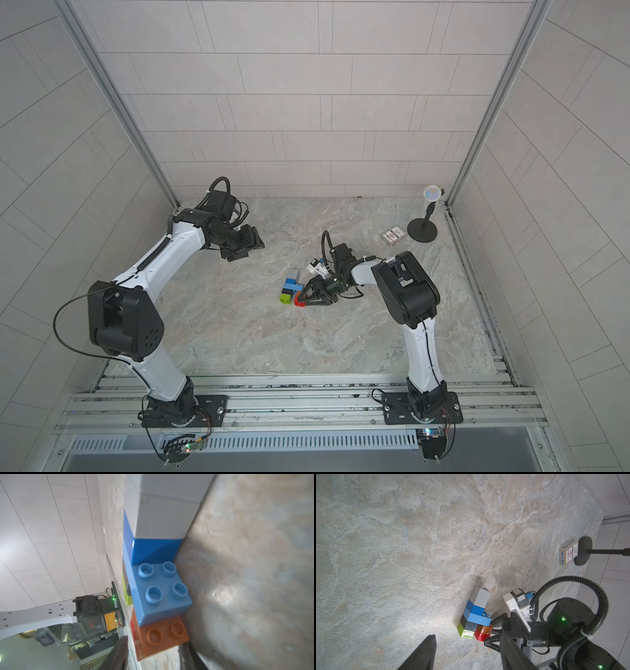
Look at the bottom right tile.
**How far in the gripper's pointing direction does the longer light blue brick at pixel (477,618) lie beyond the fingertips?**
0.126 m.

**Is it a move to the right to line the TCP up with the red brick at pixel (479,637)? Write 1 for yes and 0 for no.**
1

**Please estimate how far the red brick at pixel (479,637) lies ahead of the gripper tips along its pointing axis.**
0.113 m.

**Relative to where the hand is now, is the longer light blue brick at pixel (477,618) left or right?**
Right.

